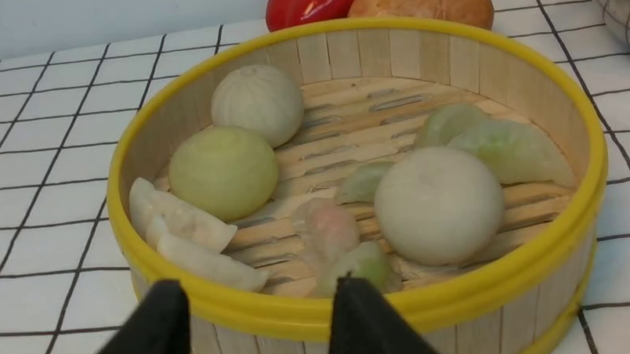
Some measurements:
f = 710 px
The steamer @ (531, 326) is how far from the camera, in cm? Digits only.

27.0

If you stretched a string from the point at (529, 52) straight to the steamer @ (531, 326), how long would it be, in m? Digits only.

0.141

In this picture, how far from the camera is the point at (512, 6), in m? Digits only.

0.522

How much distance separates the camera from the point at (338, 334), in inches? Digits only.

4.2

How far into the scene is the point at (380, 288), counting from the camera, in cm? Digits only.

28.4

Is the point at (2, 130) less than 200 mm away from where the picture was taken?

No.

